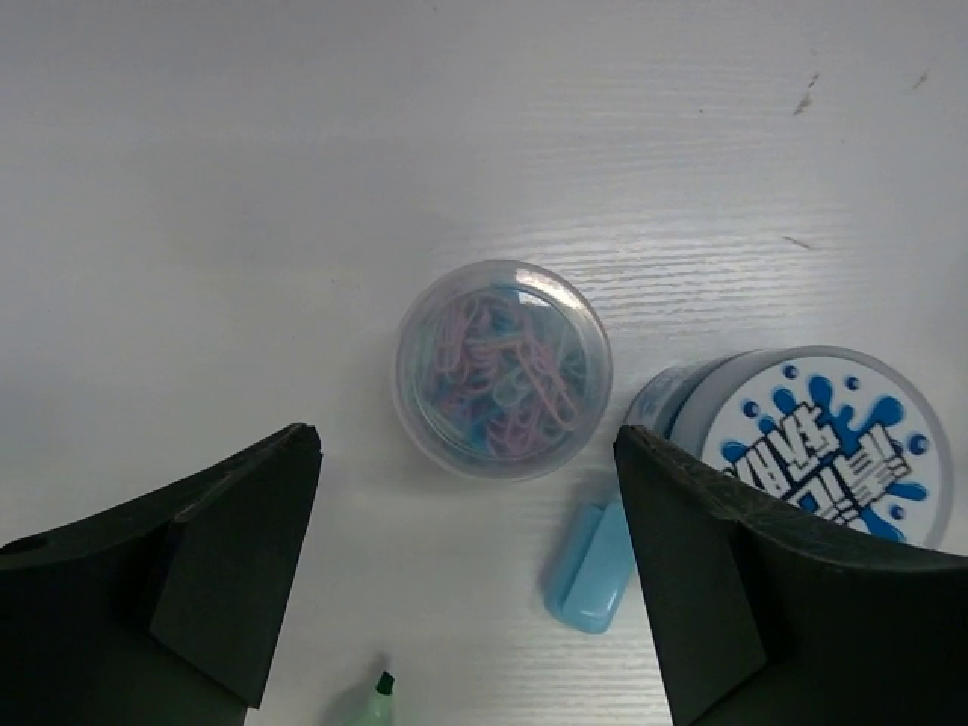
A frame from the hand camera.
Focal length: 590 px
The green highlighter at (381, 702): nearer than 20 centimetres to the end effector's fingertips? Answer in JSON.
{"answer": true}

